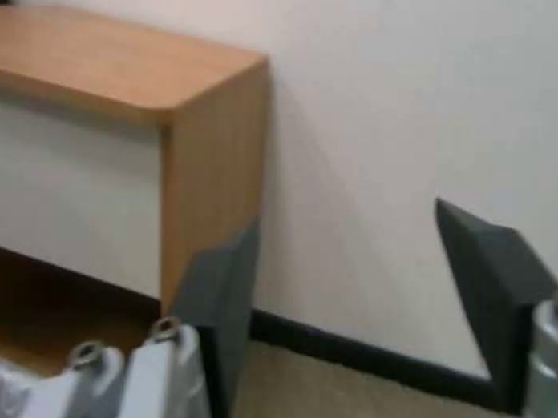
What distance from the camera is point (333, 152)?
0.680m

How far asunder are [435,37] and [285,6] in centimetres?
24.4

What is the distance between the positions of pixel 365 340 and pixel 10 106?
0.630 m

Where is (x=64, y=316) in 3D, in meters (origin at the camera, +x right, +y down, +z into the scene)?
(-0.365, 0.138, 0.713)

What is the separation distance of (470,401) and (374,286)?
0.265 metres

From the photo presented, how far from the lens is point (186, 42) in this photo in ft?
2.060

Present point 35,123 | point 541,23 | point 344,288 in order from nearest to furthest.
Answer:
point 35,123 < point 541,23 < point 344,288

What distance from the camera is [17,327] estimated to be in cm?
68.2

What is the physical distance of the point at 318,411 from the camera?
0.718m

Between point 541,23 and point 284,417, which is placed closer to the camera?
point 541,23

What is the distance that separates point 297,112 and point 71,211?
37.2 centimetres

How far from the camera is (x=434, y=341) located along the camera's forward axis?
733 millimetres

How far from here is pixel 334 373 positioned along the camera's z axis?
783 mm

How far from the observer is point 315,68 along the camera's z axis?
647 mm

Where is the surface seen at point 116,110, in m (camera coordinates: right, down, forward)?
(-0.141, -0.065, 0.356)

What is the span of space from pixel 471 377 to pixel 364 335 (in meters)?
0.217

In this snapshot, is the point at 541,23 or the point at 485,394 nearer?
the point at 541,23

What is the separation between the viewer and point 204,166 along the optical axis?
461 mm

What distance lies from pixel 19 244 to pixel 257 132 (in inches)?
13.22

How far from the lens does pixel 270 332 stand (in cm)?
82.1

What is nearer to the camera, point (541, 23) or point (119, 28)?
point (541, 23)

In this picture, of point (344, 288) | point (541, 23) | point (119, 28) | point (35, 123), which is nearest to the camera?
point (35, 123)

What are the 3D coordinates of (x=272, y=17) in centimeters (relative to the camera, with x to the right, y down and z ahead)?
(-1.0, -23.8, 64.2)
